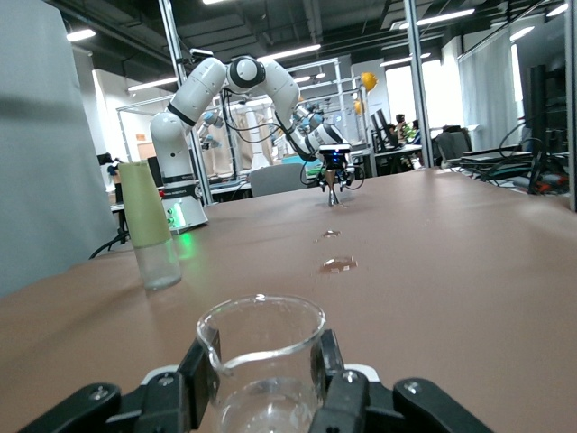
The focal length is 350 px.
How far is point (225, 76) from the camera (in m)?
1.201
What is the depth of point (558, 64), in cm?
100.8
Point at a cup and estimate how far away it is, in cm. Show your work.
Pixel: (265, 387)
Opposite edges: (210, 363), (316, 363)
Size in the image = 316 - 210 = 106 px
Physical size ≈ 4.1 cm
Depth = focal length * physical size / size in the image = 350 * 4.1 / 106 = 13.5 cm
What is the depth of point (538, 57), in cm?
110.0
